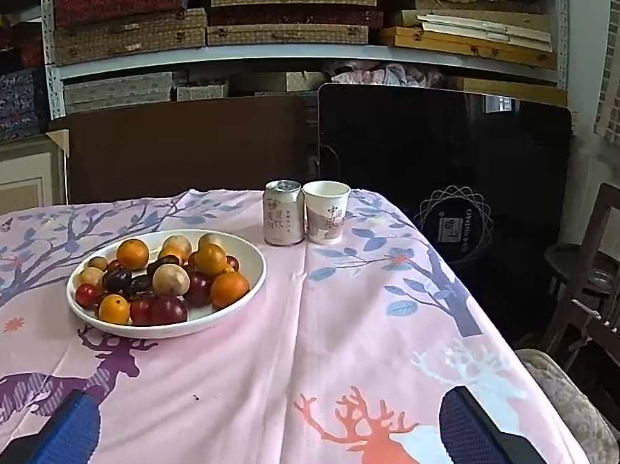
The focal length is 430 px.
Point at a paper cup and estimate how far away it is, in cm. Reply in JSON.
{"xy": [324, 199], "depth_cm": 61.9}
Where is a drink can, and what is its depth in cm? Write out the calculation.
Pixel: (281, 196)
Edge pixels: (283, 180), (283, 245)
Size in pixels = 245 - 180 = 65 px
True size ≈ 10.1 cm
Depth = focal length · true size / size in pixels = 430 · 10.1 / 65 = 66.8 cm
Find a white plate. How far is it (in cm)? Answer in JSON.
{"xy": [251, 261], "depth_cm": 57.6}
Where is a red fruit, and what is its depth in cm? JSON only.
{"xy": [170, 308], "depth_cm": 44.9}
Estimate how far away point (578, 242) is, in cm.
137.8
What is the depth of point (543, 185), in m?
1.336
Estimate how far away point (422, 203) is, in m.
1.374
